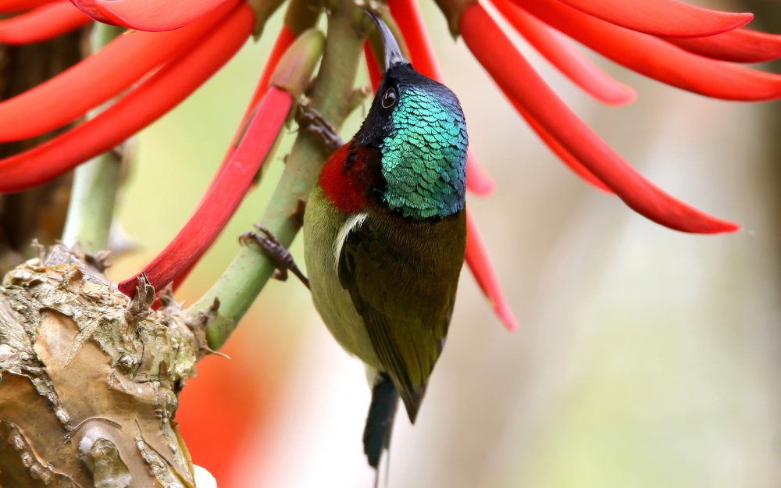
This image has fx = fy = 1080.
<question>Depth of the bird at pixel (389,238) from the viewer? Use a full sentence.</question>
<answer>From the viewpoint of this photo, the bird at pixel (389,238) is 8.7 inches away.</answer>
